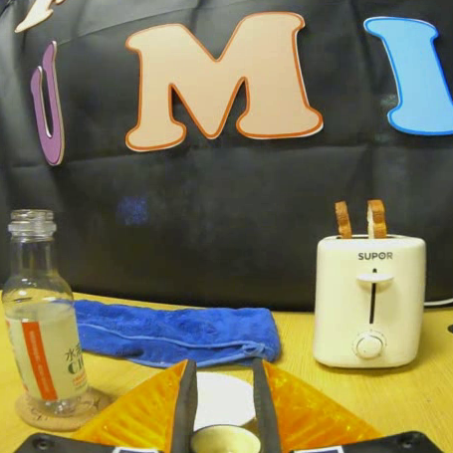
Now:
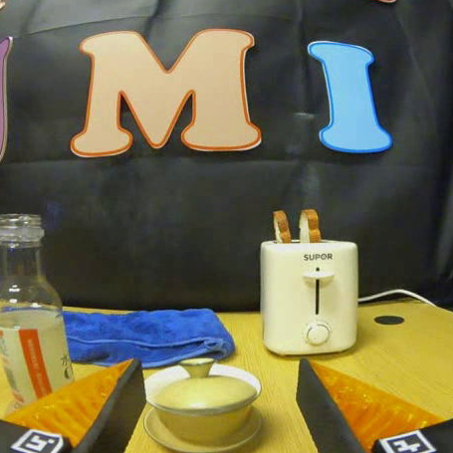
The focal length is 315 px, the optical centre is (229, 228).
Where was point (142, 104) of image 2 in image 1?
[194, 94]
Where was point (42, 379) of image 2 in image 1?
[43, 371]
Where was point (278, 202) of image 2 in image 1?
[344, 192]
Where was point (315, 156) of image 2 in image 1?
[385, 141]
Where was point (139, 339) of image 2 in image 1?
[179, 337]
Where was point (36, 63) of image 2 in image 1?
[88, 63]
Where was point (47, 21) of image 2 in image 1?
[94, 23]
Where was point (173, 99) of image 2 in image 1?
[225, 87]
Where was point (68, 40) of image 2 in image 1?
[116, 38]
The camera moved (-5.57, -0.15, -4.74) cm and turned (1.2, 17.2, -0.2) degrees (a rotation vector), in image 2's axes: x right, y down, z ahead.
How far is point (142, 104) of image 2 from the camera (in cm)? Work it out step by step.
In image 1: (194, 94)
Lens distortion: too large to triangulate
Estimated depth: about 57.0 cm
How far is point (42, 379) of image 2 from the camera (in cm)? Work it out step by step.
In image 1: (43, 371)
Lens distortion: too large to triangulate
Estimated depth: about 19.1 cm
